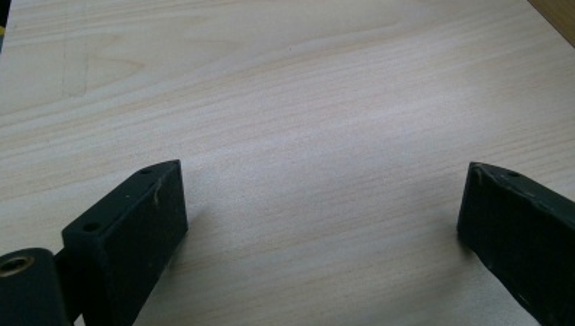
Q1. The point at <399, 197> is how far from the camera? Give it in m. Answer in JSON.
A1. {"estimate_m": 0.102}

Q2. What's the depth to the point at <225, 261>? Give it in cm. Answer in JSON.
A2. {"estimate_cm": 9.4}

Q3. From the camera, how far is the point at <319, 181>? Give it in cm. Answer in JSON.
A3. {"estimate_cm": 10.5}

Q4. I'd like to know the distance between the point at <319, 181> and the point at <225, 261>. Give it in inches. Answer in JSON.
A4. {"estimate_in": 1.5}

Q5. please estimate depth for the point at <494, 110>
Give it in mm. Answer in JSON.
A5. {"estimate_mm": 116}

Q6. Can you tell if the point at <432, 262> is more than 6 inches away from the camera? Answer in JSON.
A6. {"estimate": false}

